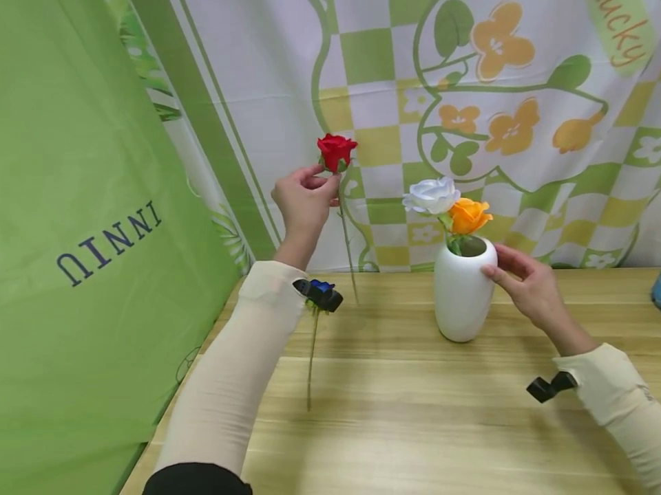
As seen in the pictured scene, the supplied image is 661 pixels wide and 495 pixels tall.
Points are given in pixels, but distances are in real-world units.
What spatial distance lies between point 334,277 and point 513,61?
586 mm

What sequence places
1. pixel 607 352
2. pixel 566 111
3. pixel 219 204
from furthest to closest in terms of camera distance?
pixel 219 204 > pixel 566 111 > pixel 607 352

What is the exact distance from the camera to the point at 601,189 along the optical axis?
1.863ft

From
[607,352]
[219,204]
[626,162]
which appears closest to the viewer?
[607,352]

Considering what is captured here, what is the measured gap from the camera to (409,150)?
0.543 metres

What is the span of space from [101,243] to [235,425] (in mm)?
337

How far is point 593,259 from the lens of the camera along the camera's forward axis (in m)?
0.646

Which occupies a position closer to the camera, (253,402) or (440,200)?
(253,402)

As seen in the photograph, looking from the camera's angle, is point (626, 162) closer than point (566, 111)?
No

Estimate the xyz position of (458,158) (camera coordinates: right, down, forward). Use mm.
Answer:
(210, -161, 523)

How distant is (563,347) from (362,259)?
18.25 inches

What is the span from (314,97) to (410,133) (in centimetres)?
16.1

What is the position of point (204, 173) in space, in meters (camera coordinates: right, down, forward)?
(-0.246, -0.162, 0.687)

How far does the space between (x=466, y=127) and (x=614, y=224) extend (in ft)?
1.252

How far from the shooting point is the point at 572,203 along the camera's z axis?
576mm

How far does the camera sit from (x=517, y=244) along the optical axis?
632mm

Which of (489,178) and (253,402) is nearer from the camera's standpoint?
(253,402)

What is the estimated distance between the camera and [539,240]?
1.969 ft

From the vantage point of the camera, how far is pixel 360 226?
68.2 centimetres

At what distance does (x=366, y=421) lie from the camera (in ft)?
1.733

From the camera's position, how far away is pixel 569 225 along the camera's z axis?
61.3 cm

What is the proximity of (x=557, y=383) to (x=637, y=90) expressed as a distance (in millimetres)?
485

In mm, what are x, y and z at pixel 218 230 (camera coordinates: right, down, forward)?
(-247, -43, 775)
